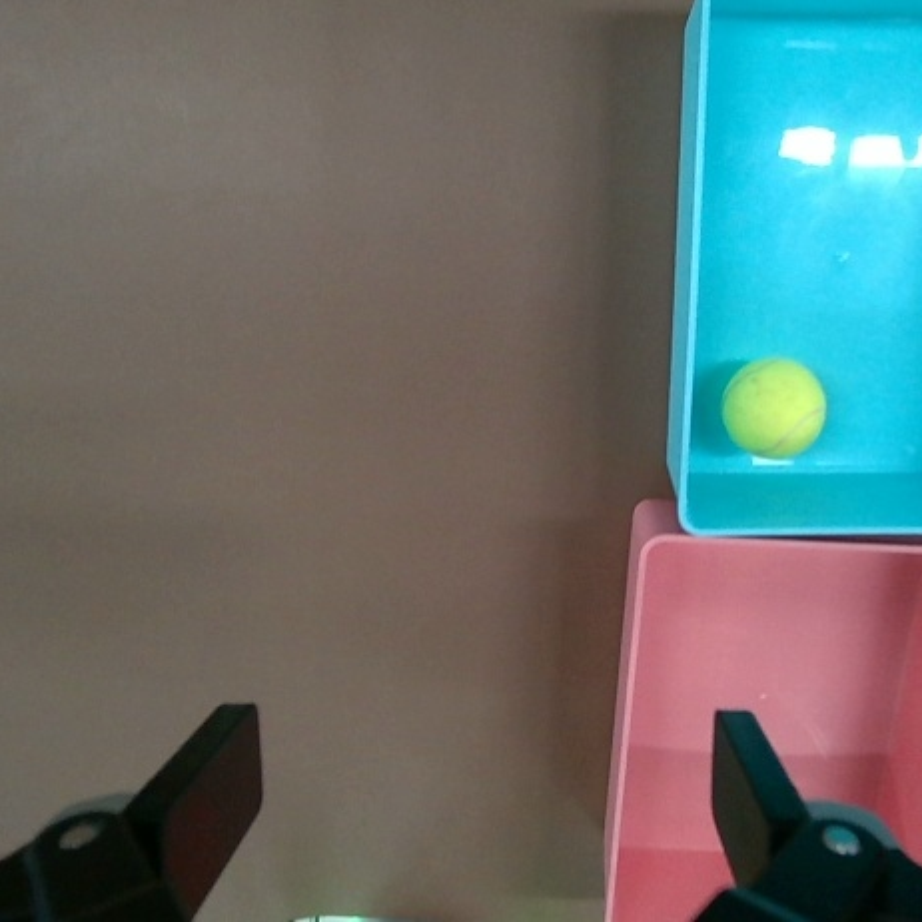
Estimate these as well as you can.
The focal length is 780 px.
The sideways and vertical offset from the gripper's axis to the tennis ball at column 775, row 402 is 15.8 centimeters right and 5.0 centimeters up.
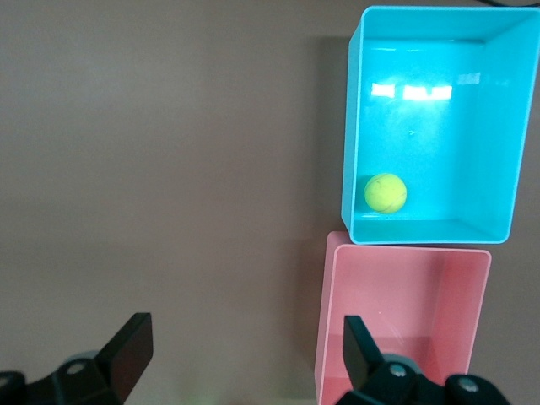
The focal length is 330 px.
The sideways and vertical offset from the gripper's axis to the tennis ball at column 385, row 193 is 19.0 centimeters right and 3.5 centimeters up.
